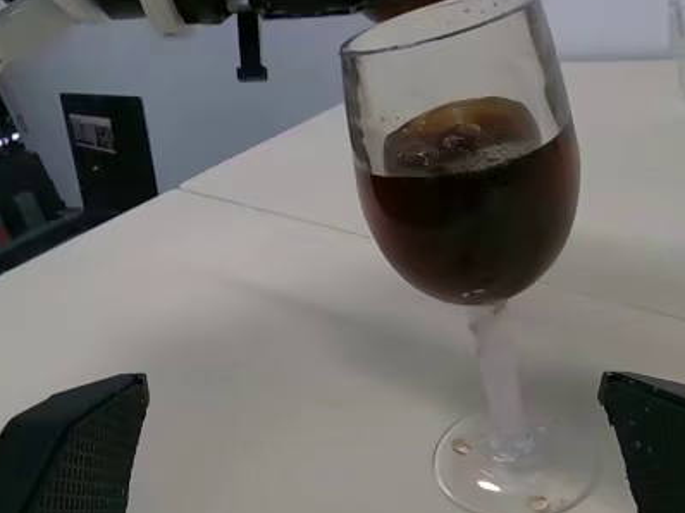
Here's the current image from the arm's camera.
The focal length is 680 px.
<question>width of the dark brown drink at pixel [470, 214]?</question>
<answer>6.4 cm</answer>
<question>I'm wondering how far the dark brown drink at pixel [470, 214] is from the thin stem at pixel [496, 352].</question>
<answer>That's roughly 6.4 cm.</answer>
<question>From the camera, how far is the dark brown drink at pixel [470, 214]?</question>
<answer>19.4 cm or so.</answer>
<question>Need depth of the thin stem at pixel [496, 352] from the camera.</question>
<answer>24.0 cm, roughly.</answer>
